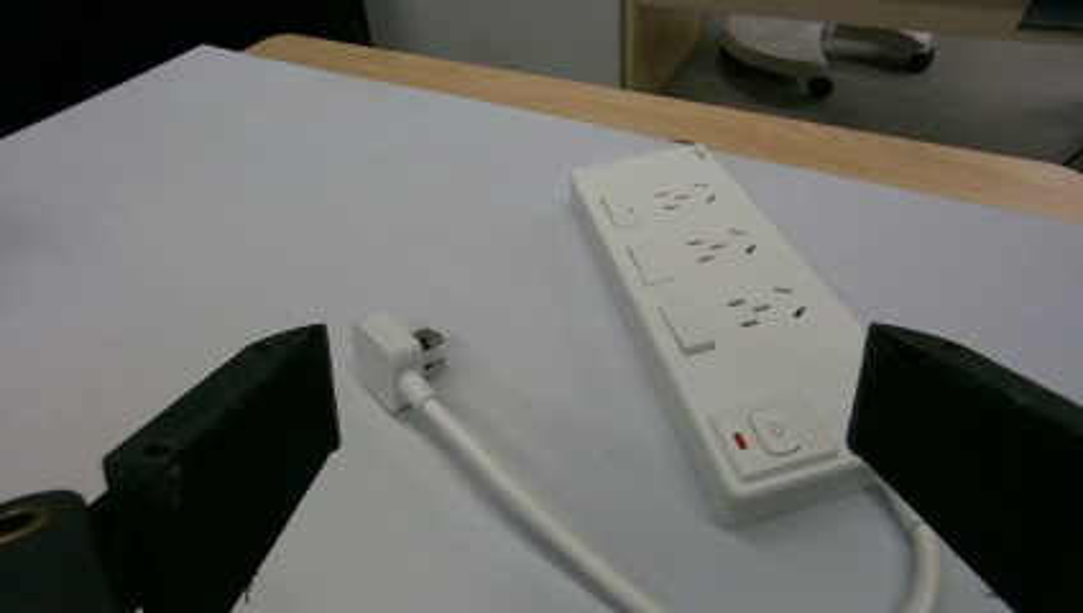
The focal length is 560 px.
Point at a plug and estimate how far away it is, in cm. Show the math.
Location: (392, 351)
Opposite edges: (355, 323), (414, 372)
Apparent size = √((414 − 355)² + (372 − 323)²) = 77 px
Actual size ≈ 3.5 cm
Depth = focal length × actual size ÷ apparent size = 560 × 3.5 ÷ 77 = 25.5 cm
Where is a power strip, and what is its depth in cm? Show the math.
Location: (747, 333)
Opposite edges: (647, 363), (821, 283)
Apparent size = √((821 − 647)² + (363 − 283)²) = 192 px
Actual size ≈ 8.8 cm
Depth = focal length × actual size ÷ apparent size = 560 × 8.8 ÷ 192 = 25.7 cm
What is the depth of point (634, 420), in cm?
24.1
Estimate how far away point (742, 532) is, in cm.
20.3
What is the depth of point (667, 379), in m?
0.231
